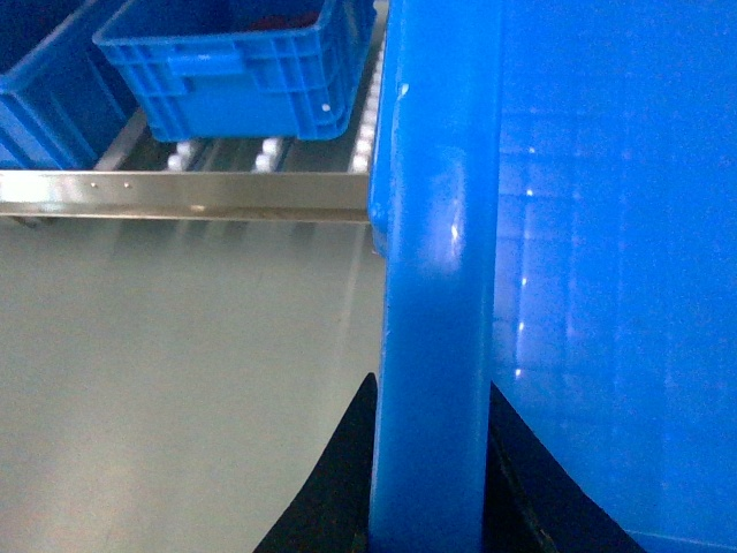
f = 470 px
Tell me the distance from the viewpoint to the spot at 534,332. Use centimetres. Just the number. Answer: 21.8
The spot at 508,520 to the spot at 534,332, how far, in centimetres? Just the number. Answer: 15.6
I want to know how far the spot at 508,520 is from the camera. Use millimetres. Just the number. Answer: 72
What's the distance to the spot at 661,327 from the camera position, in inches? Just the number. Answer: 8.5
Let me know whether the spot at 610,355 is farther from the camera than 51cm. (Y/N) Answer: N
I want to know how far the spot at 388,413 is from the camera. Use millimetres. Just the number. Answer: 69
